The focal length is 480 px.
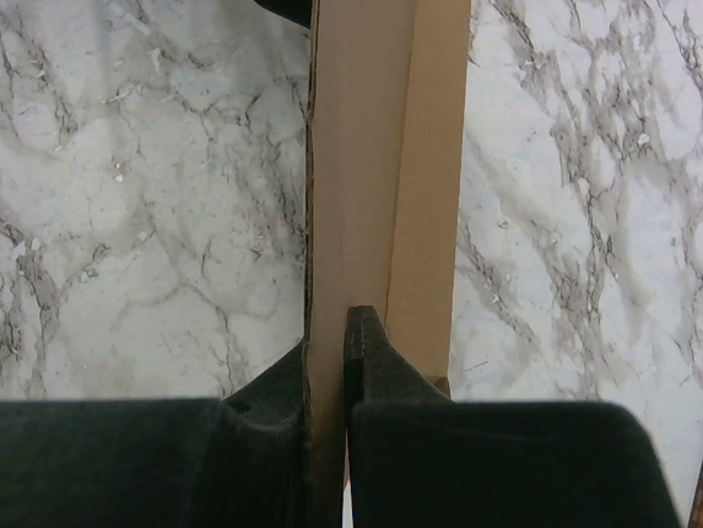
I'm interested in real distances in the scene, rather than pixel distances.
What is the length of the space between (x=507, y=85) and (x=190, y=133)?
25.0 centimetres

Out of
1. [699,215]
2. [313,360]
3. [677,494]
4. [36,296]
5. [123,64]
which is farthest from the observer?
[699,215]

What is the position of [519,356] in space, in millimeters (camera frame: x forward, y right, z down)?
(365, 128, 71)

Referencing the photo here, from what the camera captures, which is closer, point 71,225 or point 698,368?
point 71,225

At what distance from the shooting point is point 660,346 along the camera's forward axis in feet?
1.251

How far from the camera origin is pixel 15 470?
0.106 ft

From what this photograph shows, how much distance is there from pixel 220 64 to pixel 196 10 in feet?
0.148

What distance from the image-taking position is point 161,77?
349mm

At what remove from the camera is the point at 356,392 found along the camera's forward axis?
0.281 ft

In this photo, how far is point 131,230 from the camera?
1.105 ft

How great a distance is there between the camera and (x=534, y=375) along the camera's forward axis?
0.365 metres

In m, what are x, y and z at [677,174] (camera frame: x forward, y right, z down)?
(0.398, 0.279, -0.076)

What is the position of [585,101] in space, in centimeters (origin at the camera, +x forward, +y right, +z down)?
(39.3, 19.6, -13.6)

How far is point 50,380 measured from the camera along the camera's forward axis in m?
0.322

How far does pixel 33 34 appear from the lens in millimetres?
340

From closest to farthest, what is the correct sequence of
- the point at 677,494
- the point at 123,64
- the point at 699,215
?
the point at 123,64 < the point at 677,494 < the point at 699,215

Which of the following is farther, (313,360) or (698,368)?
(698,368)

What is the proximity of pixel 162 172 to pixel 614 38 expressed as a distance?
38.8 cm

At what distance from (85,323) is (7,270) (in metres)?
0.061

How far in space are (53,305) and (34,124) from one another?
0.125 metres

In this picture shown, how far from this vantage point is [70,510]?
0.031 metres

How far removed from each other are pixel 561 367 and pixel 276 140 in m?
0.277

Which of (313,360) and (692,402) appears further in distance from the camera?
(692,402)
